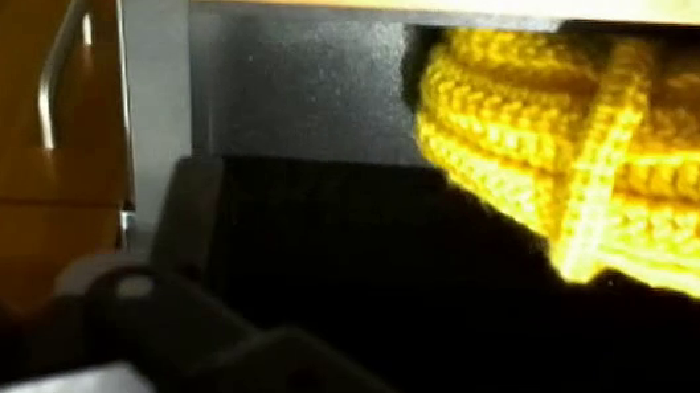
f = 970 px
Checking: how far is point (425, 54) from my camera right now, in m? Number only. 0.342
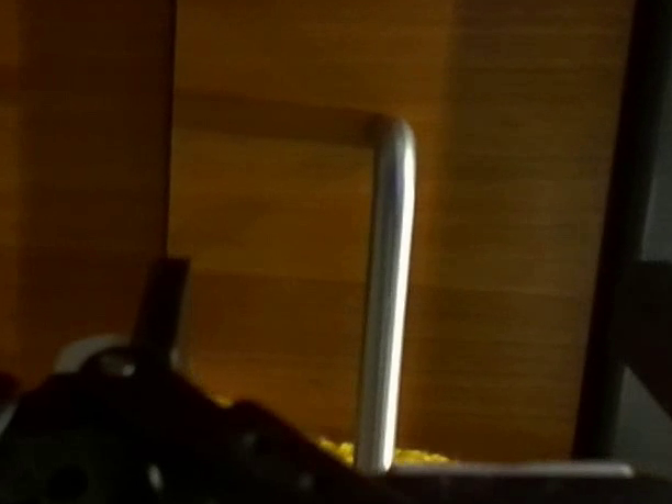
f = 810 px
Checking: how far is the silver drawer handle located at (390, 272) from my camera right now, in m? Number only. 0.200
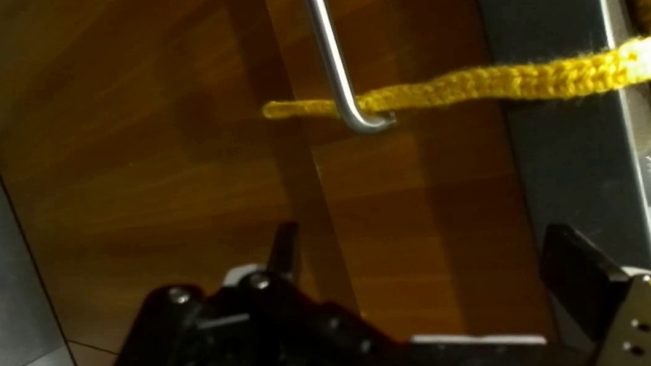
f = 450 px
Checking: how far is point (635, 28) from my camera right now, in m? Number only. 0.187
